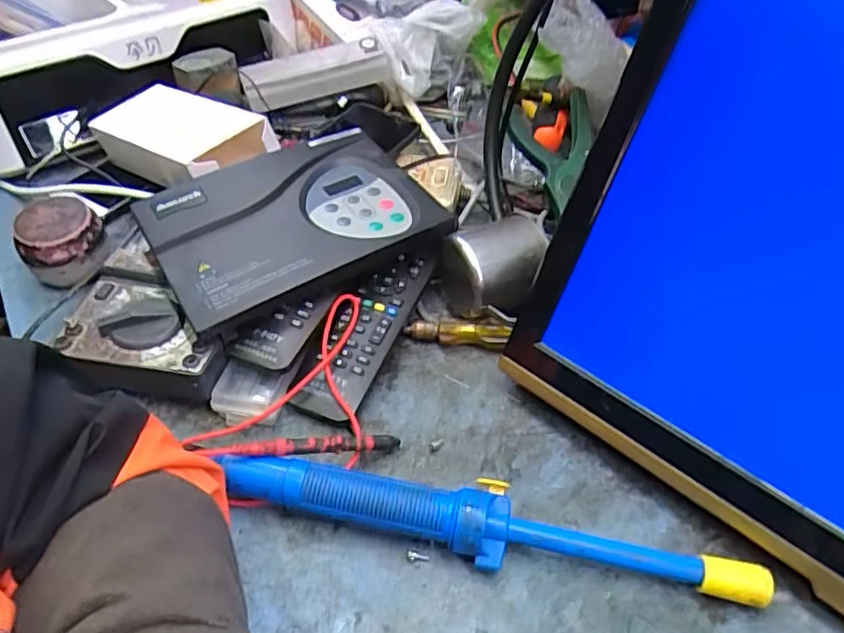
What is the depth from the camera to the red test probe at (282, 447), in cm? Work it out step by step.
Edges: (190, 449), (400, 441)
Actual span across the line of sight: about 12.4 cm
Span in pixels = sqrt((400 - 190)^2 + (449 - 441)^2) = 210 px
Focal length: about 630 px
Depth = focal length * actual span / span in pixels = 630 * 12.4 / 210 = 37.2 cm
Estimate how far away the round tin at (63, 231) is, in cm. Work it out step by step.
Edges: (13, 231), (103, 231)
Actual span across the line of sight: about 7.1 cm
Span in pixels = 103 - 13 = 90 px
Depth = focal length * actual span / span in pixels = 630 * 7.1 / 90 = 49.7 cm
